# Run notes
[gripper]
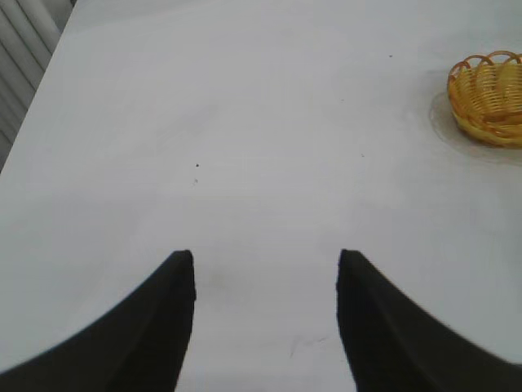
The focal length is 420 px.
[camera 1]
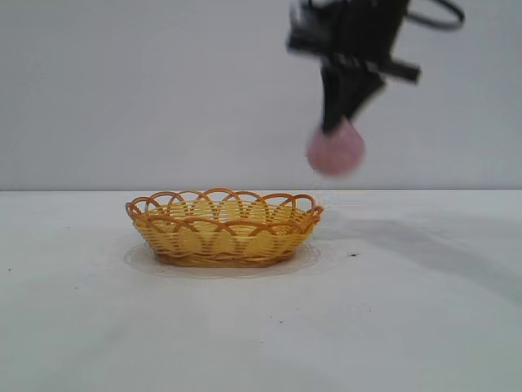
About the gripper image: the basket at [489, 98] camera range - 18in.
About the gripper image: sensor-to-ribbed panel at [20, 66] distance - 25in.
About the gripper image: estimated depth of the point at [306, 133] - 18in.
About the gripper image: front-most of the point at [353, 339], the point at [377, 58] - The point at [353, 339].
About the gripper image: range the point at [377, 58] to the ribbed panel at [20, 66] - 20in.
